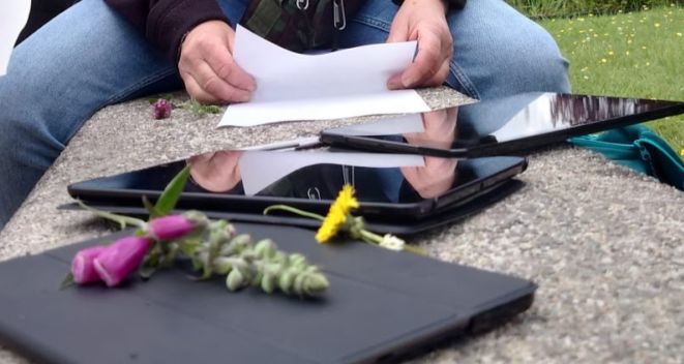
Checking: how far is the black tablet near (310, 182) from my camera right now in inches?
38.1
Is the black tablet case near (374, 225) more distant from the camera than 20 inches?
Yes.
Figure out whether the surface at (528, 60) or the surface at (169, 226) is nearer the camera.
surface at (169, 226)
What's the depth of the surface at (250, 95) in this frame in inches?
51.9
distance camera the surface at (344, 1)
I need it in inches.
54.4
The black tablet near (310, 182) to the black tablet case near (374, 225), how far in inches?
3.4
